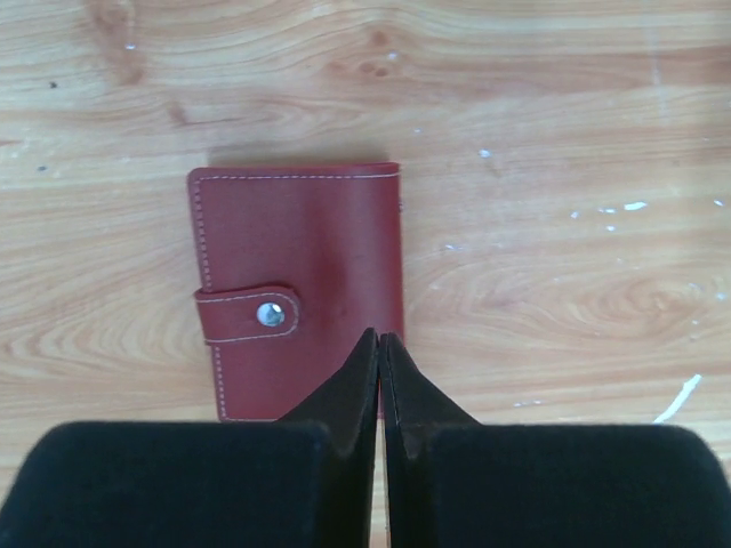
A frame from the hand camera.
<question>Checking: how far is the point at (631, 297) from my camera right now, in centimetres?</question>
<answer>21.8 cm</answer>
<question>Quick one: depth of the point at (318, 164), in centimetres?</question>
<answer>19.2 cm</answer>
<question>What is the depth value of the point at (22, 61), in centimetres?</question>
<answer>17.5 cm</answer>
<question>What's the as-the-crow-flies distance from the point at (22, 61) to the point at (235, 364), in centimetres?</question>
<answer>13.1 cm</answer>
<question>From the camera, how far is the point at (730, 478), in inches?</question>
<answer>10.1 in</answer>
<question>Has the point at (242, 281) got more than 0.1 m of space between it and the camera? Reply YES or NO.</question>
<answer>YES</answer>
